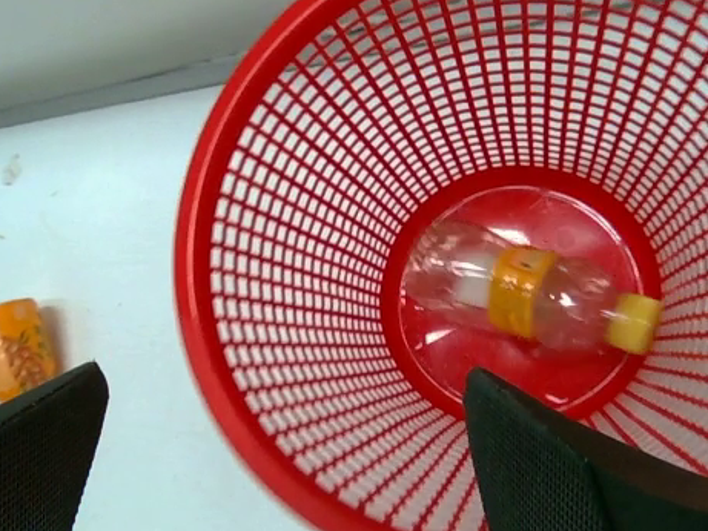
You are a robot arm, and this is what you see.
How much distance separates the camera from pixel (x=217, y=209)? Use centimetres. Roughly is fine. -> 28 centimetres
What's the camera depth reading for pixel (x=452, y=344)? Use centimetres. Roughly is fine. -> 43 centimetres
whether pixel (x=642, y=9) is farther from the viewer than pixel (x=361, y=132)
Return a boolean. -> False
Pixel (x=36, y=447) and pixel (x=587, y=312): which is further from the camera? -> Pixel (x=587, y=312)
From the camera, how far is pixel (x=79, y=198)? Use centimetres. Roughly is fine. -> 57 centimetres
Between pixel (x=217, y=209) and pixel (x=452, y=344), how far is it? Use centimetres. Roughly is fine. -> 21 centimetres
What is the true 3D distance from pixel (x=361, y=132) to pixel (x=642, y=9)? Use centimetres. Roughly is fine. -> 14 centimetres
